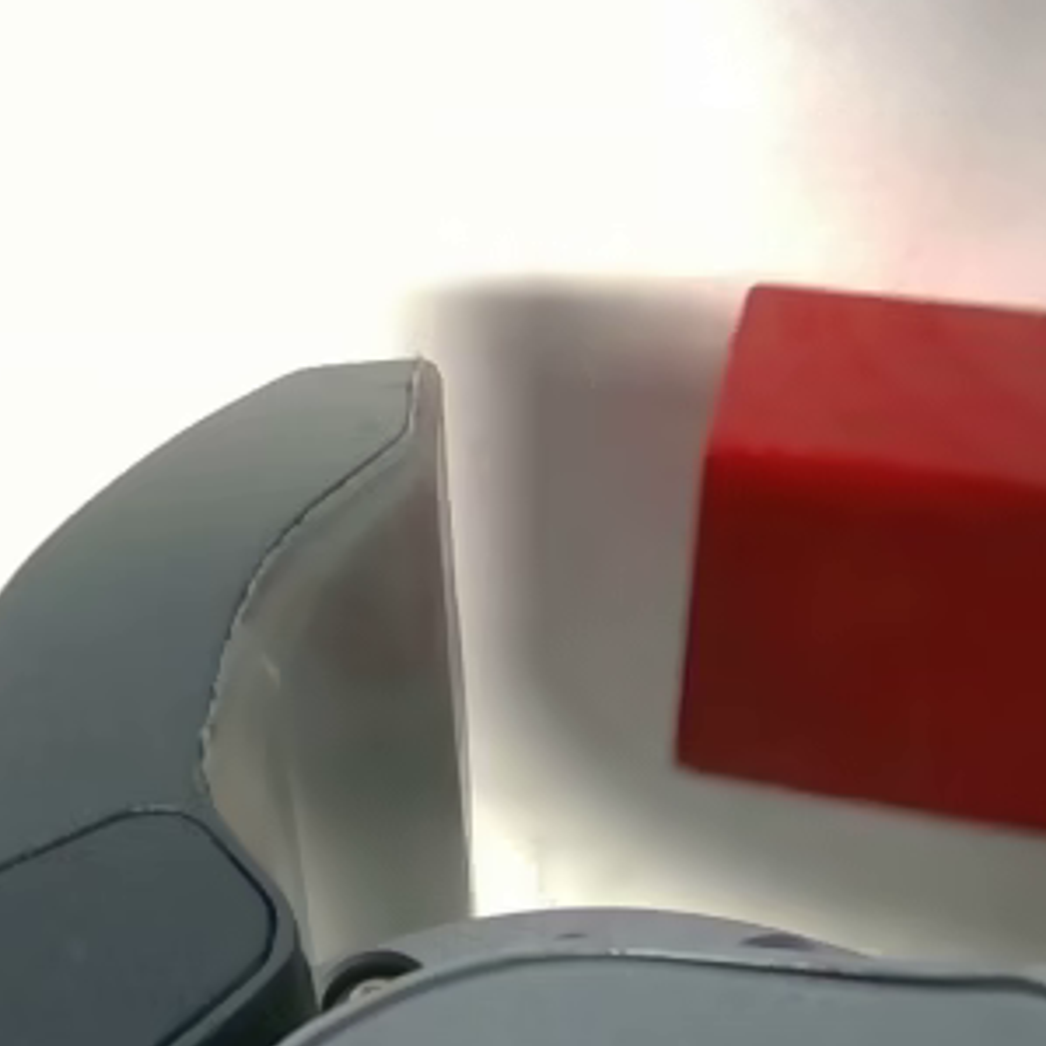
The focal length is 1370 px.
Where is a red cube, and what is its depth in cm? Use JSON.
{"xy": [925, 550], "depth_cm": 12.2}
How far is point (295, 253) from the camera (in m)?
0.171
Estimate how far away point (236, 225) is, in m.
0.172
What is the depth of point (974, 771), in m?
0.132
